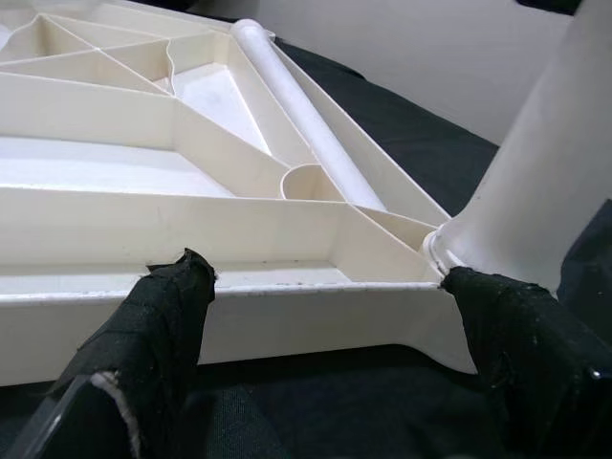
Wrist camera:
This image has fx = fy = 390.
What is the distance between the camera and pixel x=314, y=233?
0.188m
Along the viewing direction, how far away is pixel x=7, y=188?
0.134m
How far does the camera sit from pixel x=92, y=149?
0.230m
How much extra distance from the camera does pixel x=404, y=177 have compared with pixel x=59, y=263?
0.079m
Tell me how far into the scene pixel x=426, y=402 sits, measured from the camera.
0.158m
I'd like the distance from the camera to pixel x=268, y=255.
0.183m
